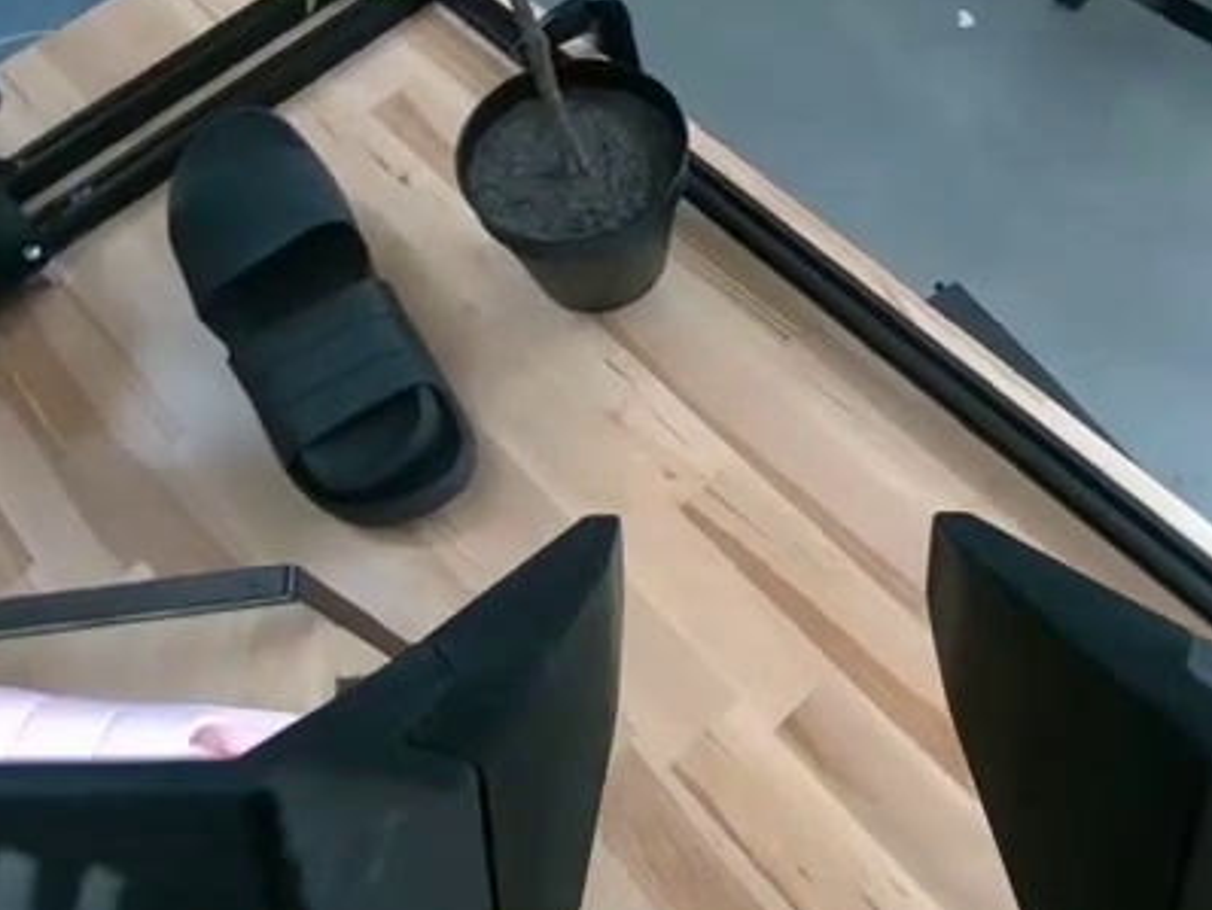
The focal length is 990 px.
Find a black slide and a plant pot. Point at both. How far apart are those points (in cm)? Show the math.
Black slide: pixel (333, 366), depth ≈ 50.9 cm
Plant pot: pixel (592, 245), depth ≈ 49.6 cm
Difference across the image ≈ 14.8 cm
Depth difference = 50.9 - 49.6 = 1.3 cm
Straight-line distance = √(difference across the image² + depth difference²) = √(14.8² + 1.3²) = 14.9 cm
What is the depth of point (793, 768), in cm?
45.9
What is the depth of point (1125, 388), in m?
1.507
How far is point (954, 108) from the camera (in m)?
1.783
